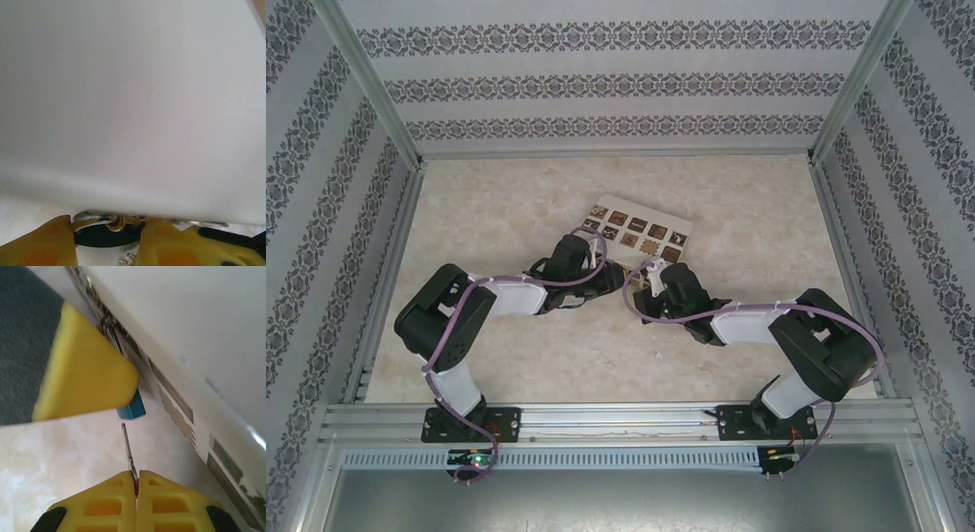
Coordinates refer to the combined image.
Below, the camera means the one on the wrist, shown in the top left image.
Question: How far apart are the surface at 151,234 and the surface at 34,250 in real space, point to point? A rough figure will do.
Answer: Estimated: 0.03 meters.

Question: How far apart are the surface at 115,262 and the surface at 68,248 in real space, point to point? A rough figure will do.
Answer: Estimated: 0.12 meters.

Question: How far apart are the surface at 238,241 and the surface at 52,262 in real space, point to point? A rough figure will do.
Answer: Estimated: 0.10 meters.

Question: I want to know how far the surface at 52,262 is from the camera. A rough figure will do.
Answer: Roughly 0.06 meters from the viewpoint.

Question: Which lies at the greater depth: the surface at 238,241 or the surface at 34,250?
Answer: I'd go with the surface at 238,241.

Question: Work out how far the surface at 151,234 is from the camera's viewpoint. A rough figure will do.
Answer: About 0.08 meters.

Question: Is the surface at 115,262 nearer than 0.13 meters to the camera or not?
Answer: no

